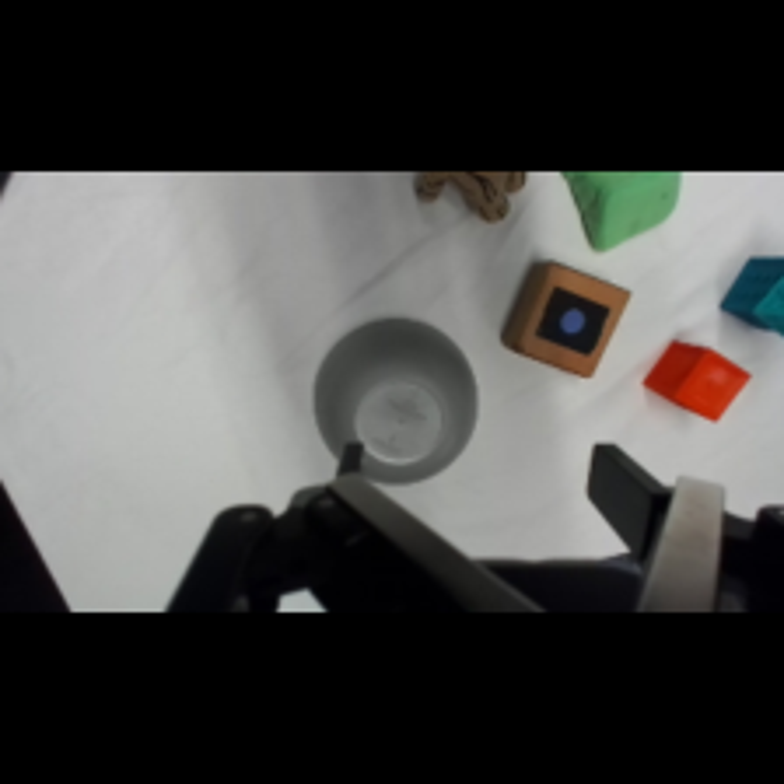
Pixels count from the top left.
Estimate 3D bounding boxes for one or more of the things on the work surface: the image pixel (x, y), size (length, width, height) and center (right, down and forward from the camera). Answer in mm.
- gray metal bowl: [400, 390]; [162, 154, 69]; [9, 11, 423] mm
- brown wooden block: [565, 316]; [95, 90, 38]; [169, -74, 427] mm
- red block: [698, 379]; [63, 60, 54]; [311, -13, 442] mm

